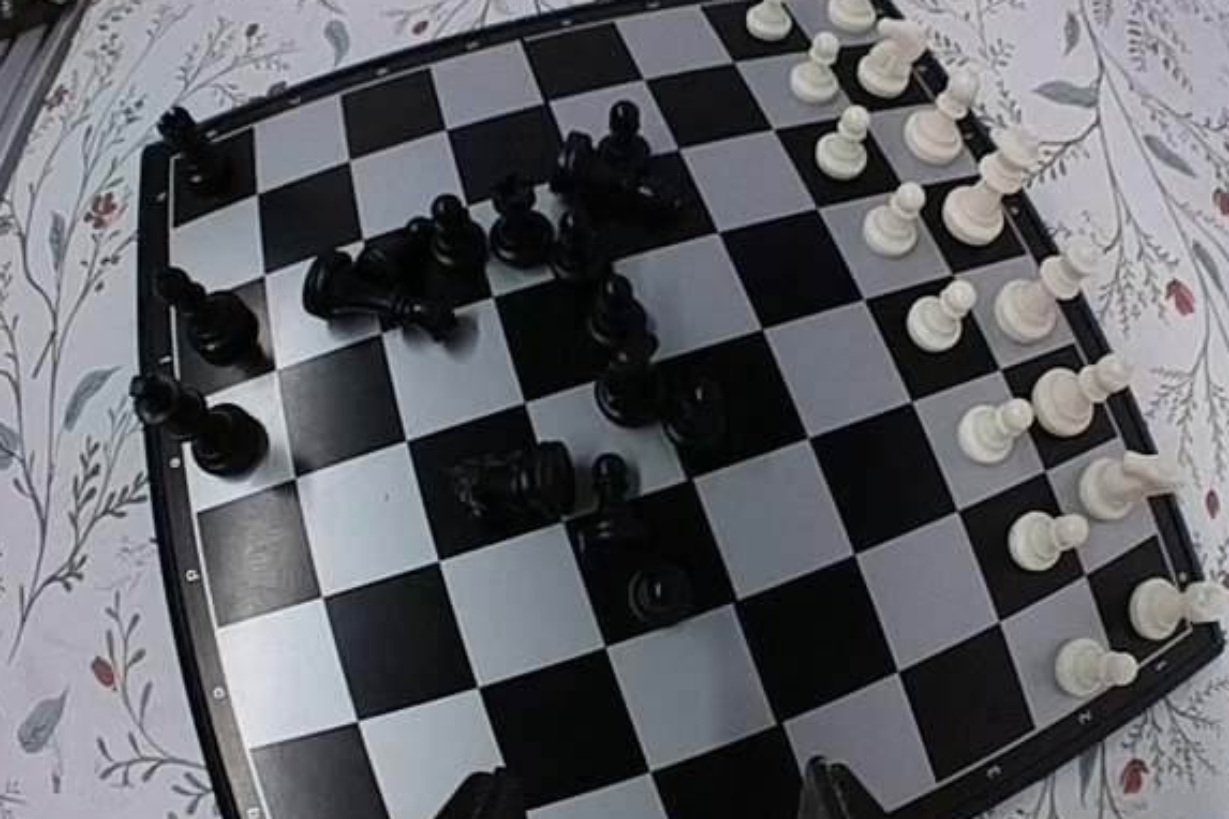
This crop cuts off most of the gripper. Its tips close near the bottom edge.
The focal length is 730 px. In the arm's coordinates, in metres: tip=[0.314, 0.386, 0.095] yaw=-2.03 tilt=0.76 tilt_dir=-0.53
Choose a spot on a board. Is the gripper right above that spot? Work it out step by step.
Board: pixel (382, 646)
Where the gripper would land: (636, 747)
Error right in the picture ≈ -0.061 m
Error up in the picture ≈ 0.024 m
Picture right, in the arm's axes = (cos(yaw), sin(yaw)) = (cos(-2.03), sin(-2.03)) = (-0.443, -0.896)
Picture up, in the arm's axes = (-sin(yaw), cos(yaw)) = (0.896, -0.443)
Move = error right × picture right + error up × picture up = -0.061 × (-0.443, -0.896) + 0.024 × (0.896, -0.443) = (0.049, 0.044) m
New position = tip + move = (0.314, 0.386) + (0.049, 0.044) = (0.363, 0.430) m
Length of the move = √(0.049² + 0.044²) = 0.066 m
Lined up (within 0.02 m)? 0.066 ≥ 0.02, so no
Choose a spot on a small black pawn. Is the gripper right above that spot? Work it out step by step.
Small black pawn: pixel (221, 324)
Where the gripper would land: (636, 747)
Error right in the picture ≈ -0.112 m
Error up in the picture ≈ 0.104 m
Picture right, in the arm's axes = (cos(yaw), sin(yaw)) = (cos(-2.03), sin(-2.03)) = (-0.443, -0.896)
Picture up, in the arm's axes = (-sin(yaw), cos(yaw)) = (0.896, -0.443)
Move = error right × picture right + error up × picture up = -0.112 × (-0.443, -0.896) + 0.104 × (0.896, -0.443) = (0.143, 0.054) m
New position = tip + move = (0.314, 0.386) + (0.143, 0.054) = (0.457, 0.440) m
Length of the move = √(0.143² + 0.054²) = 0.153 m
Lined up (within 0.02 m)? 0.153 ≥ 0.02, so no
